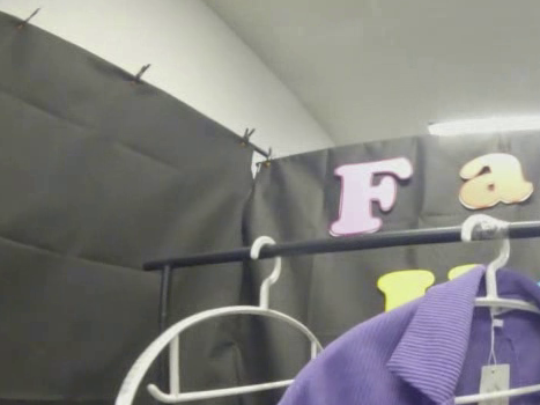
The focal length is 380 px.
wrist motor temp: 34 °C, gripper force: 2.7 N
<question>Give me the depth of pixel [422, 304]. Tell me briefly.</question>
<answer>Pixel [422, 304] has a depth from the camera of 10.2 inches.</answer>
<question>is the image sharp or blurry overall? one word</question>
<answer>Blurry</answer>
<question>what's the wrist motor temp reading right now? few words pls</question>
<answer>34 °C</answer>
<question>What's the camera depth reading for the black rail at [400, 240]? Use a full sentence.</question>
<answer>The black rail at [400, 240] is at a depth of 14.6 inches.</answer>
<question>Figure out whether pixel [301, 85] or pixel [359, 314] is nearer the camera. Use a full sentence.</question>
<answer>In the depth comparison of pixel [359, 314] and pixel [301, 85], the closer one is pixel [359, 314].</answer>
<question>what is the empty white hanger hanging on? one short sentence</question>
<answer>The empty white hanger is hanging on the dark horizontal rail.</answer>
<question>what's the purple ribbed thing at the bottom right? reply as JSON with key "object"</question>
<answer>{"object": "garment"}</answer>
<question>Depth estimate for pixel [408, 264], please. Tell me briefly.</question>
<answer>Looking through the camera, pixel [408, 264] is about 39.4 inches away.</answer>
